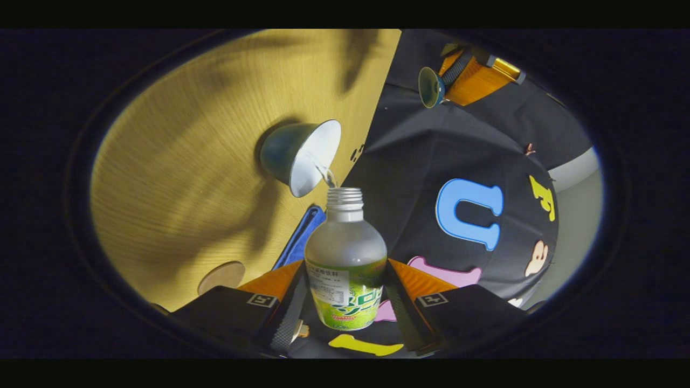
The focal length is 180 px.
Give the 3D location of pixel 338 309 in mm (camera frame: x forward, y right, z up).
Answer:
(108, -6, -98)

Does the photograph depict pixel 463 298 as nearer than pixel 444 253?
Yes

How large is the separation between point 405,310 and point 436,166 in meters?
0.543

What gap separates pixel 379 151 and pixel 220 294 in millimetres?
591

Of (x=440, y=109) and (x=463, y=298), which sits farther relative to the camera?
(x=440, y=109)

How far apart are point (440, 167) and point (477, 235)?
0.314 metres

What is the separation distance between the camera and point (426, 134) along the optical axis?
0.479 m

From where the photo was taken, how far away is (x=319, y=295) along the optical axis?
0.369 feet

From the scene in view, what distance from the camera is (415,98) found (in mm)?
437

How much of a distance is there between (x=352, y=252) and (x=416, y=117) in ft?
1.777

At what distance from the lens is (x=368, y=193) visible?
621 mm

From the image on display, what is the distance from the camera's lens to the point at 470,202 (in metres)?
0.482

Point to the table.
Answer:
[205, 161]

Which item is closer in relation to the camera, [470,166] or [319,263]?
[319,263]

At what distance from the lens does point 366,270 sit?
10.4 cm

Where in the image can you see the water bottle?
(345, 258)

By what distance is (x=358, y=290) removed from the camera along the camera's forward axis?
0.104 m

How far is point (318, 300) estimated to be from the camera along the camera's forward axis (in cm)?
11.6

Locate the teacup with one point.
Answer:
(299, 156)

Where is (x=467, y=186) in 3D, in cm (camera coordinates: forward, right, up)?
(47.2, 40.6, 4.6)
